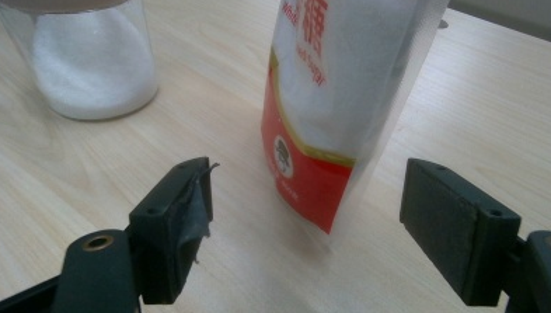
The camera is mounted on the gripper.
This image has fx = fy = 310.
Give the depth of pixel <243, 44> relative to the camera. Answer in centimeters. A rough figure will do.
32 cm.
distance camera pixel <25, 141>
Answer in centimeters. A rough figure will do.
20 cm.
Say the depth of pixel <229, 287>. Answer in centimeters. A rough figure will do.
15 cm.
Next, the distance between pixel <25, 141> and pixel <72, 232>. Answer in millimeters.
86 mm.
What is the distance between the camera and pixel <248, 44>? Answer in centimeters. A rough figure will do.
32 cm.
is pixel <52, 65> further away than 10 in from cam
No.
